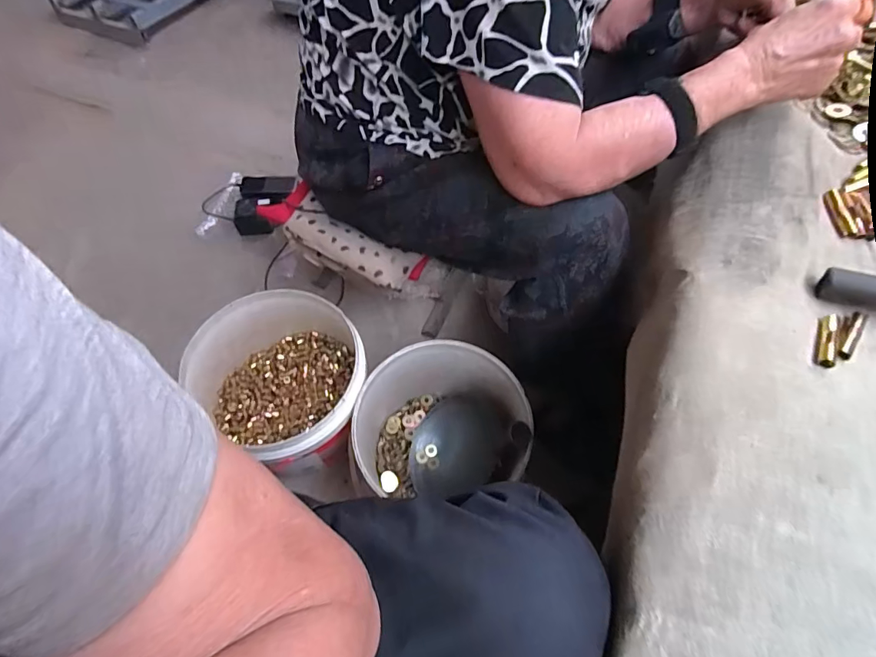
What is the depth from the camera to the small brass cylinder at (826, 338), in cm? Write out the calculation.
Edges: (830, 314), (825, 368)
True span across the line of sight ≈ 3.8 cm
Span in pixels = √((830 − 825)² + (368 − 314)²) = 54 px
Focal length ≈ 450 px
Depth = focal length × true span / span in pixels = 450 × 3.8 / 54 = 31.7 cm
